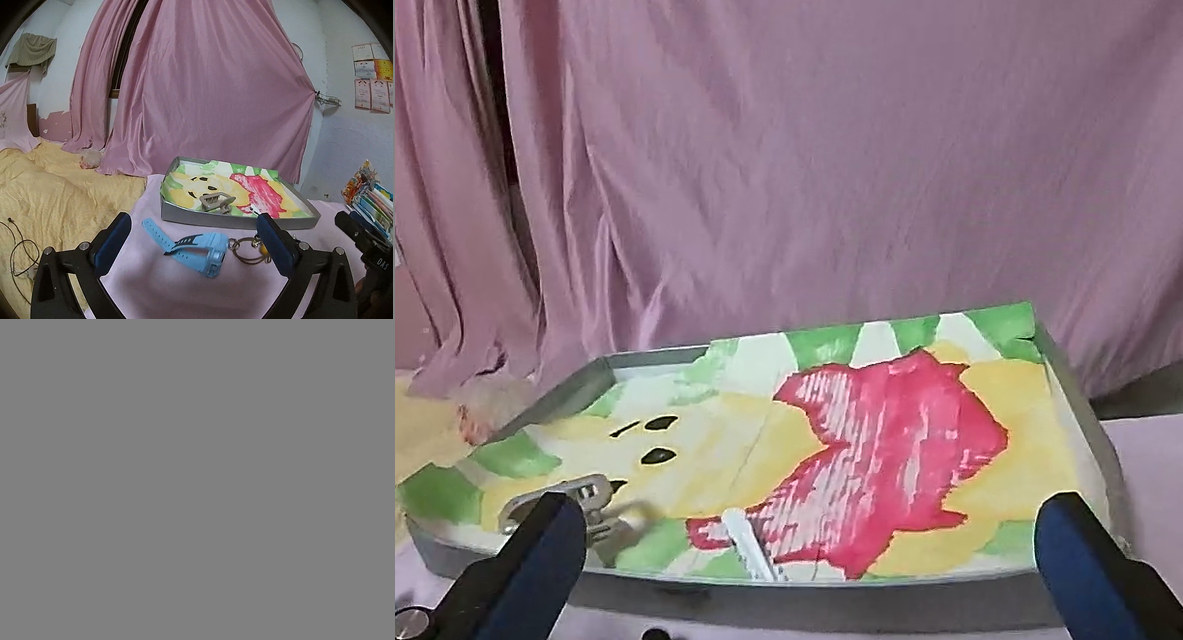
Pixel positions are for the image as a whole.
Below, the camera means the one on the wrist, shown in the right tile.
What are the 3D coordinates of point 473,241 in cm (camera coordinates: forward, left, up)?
(143.4, 84.8, 21.5)

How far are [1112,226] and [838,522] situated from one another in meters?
0.870

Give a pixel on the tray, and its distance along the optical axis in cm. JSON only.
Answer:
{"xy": [896, 602], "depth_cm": 18.6}

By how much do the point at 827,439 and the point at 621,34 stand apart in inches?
37.11

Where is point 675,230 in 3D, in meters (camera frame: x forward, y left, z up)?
(1.042, 0.203, 0.159)

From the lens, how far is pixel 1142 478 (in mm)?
250

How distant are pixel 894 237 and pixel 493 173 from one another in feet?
3.268

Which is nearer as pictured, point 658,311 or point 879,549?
point 879,549

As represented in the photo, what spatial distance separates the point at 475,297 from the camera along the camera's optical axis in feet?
5.104

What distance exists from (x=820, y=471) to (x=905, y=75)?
823 millimetres

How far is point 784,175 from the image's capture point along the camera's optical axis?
3.356ft

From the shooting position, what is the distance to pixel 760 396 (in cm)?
41.6

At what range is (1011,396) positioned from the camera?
13.55 inches

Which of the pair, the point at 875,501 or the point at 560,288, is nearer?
the point at 875,501

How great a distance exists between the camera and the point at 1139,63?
0.824 meters

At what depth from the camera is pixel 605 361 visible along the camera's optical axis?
0.477m

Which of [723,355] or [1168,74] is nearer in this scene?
[723,355]

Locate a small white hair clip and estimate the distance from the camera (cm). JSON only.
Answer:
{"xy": [753, 544], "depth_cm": 25.6}

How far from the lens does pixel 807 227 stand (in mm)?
1032
